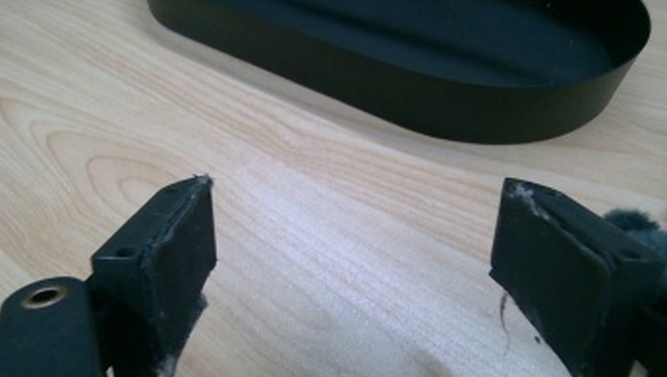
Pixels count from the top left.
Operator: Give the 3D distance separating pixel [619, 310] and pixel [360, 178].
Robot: 11.0 centimetres
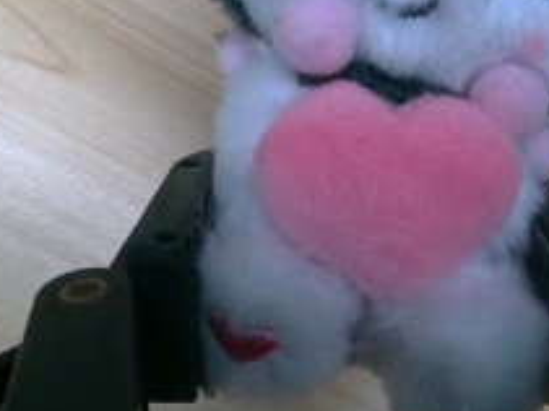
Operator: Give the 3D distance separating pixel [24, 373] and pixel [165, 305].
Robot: 2.1 centimetres
